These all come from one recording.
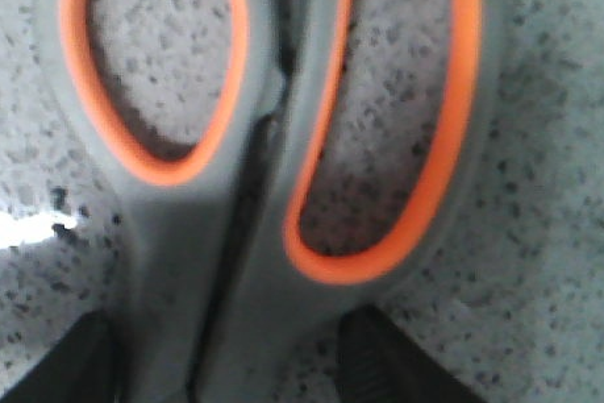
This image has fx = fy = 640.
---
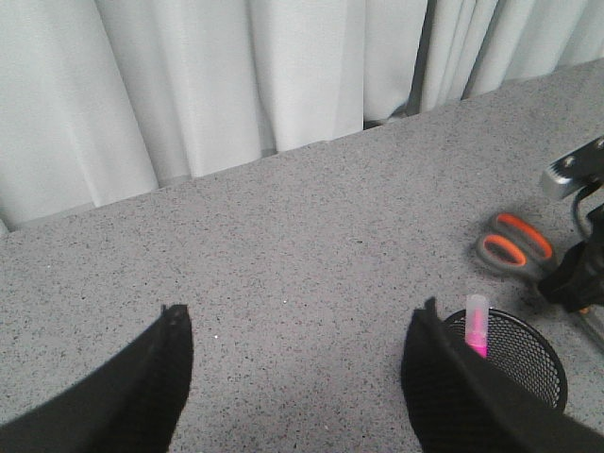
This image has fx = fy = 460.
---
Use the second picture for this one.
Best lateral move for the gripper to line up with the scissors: right.
